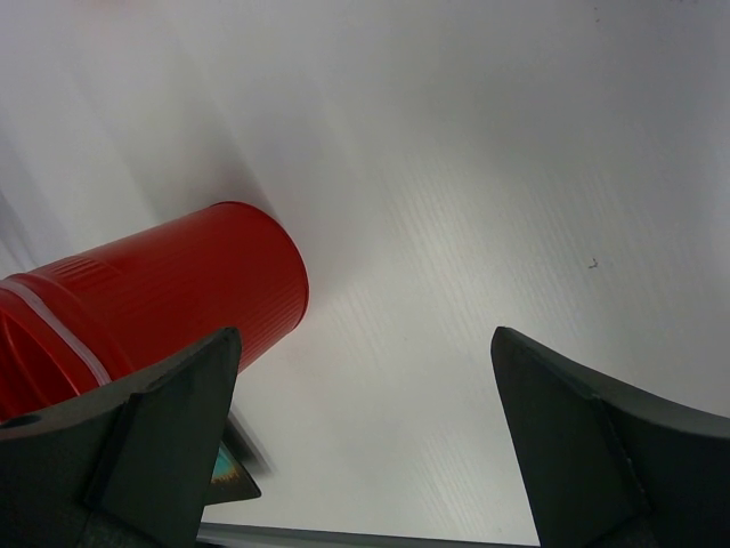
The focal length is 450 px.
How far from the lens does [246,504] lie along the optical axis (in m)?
0.455

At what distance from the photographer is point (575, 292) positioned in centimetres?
22.3

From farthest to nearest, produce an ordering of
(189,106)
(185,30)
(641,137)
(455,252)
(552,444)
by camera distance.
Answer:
1. (189,106)
2. (185,30)
3. (455,252)
4. (641,137)
5. (552,444)

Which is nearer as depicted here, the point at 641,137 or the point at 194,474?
the point at 194,474

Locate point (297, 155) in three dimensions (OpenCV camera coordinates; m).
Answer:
(-0.043, -0.073, 0.265)

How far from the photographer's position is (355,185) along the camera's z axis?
0.255 metres

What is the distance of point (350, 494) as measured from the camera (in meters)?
0.371

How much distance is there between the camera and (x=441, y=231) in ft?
0.795

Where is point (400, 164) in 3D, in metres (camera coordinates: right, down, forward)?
(0.017, -0.061, 0.238)

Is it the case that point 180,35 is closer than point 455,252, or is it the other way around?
point 455,252

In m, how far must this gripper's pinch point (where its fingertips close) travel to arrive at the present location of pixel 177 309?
0.114

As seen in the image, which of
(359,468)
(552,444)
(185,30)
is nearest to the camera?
(552,444)

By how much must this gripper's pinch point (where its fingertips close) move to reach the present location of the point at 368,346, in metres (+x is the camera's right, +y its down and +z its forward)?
(0.001, 0.026, 0.149)

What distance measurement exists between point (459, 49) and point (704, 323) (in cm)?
16.9

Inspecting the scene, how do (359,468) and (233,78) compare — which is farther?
(359,468)

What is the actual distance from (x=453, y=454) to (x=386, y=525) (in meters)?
0.114

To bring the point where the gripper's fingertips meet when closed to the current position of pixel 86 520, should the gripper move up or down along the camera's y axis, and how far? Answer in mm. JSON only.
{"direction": "down", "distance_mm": 18}

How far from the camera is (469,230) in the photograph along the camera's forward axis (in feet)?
0.772

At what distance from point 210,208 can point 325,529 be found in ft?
1.004

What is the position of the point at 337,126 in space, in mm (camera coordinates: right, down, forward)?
(-18, -84, 246)

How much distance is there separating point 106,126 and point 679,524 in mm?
388

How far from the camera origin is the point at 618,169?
0.636ft

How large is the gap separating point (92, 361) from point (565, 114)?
0.736 ft

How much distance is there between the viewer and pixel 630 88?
0.181 m

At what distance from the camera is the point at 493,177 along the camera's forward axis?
0.219 m

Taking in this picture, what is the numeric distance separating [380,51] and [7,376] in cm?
25.8

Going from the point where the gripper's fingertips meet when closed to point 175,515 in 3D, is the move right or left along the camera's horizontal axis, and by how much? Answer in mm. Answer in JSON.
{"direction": "left", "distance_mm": 42}
